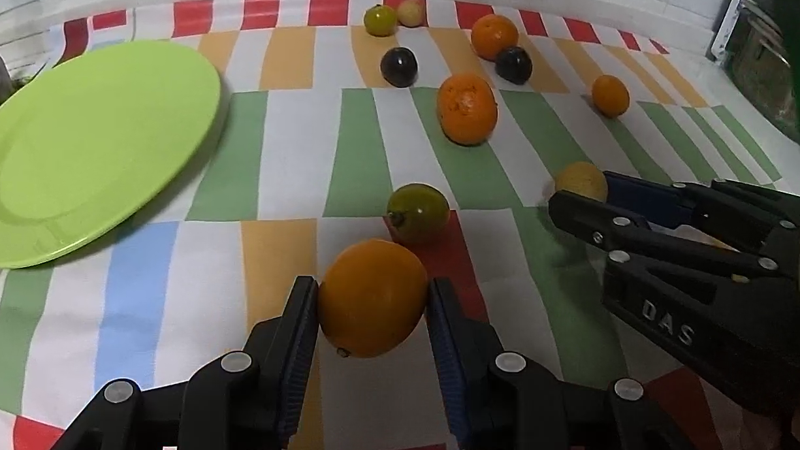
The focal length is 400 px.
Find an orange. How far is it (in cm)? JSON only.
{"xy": [375, 289], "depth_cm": 10.9}
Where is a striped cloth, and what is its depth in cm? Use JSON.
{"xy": [251, 221], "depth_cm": 19.1}
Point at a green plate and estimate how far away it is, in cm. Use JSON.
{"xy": [84, 144], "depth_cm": 21.6}
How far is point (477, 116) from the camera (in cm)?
21.9
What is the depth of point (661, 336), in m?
0.089
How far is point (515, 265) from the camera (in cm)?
18.3
